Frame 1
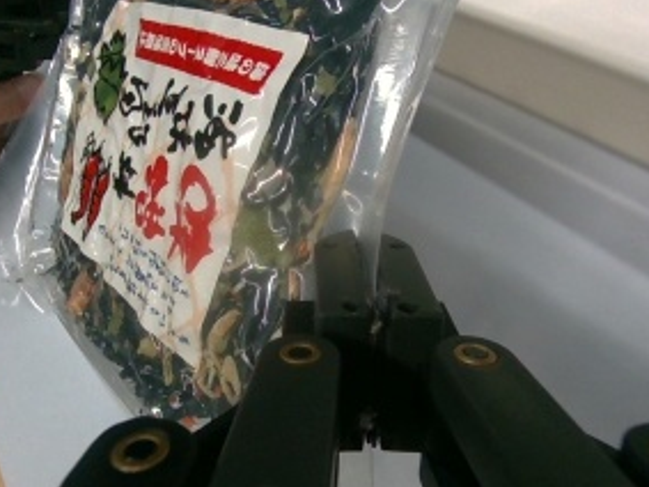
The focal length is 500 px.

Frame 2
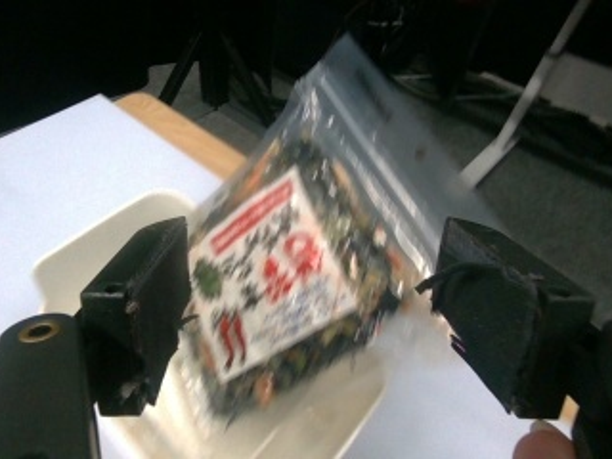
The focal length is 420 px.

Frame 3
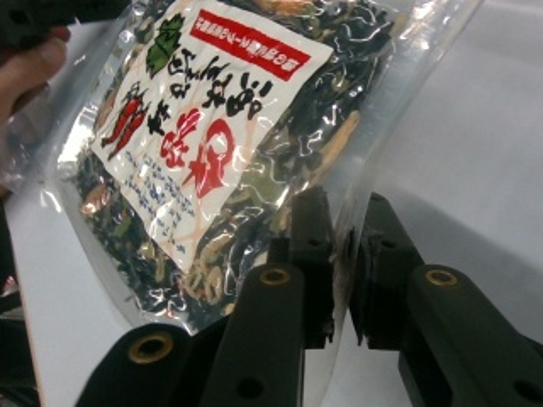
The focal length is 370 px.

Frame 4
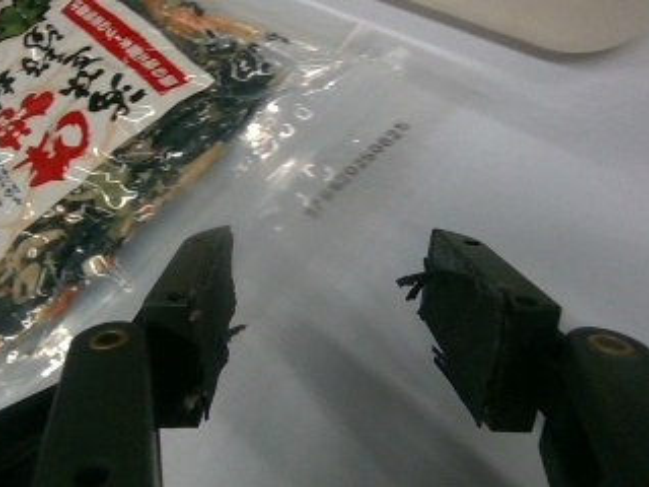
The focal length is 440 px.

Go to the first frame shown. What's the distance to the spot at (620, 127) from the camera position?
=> 156 millimetres.
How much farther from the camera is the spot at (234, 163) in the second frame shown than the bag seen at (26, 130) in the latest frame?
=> 369 millimetres.
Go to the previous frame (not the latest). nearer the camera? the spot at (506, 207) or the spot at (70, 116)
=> The spot at (506, 207).
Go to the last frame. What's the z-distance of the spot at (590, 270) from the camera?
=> 127 millimetres.
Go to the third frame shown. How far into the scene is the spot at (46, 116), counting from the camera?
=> 295 millimetres.
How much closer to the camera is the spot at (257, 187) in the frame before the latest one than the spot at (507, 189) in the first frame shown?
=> 46 millimetres.
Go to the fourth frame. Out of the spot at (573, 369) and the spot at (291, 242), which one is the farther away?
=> The spot at (291, 242).
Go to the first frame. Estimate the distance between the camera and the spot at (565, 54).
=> 144 millimetres.
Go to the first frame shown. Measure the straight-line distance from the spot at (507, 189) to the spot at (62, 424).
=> 208 millimetres.
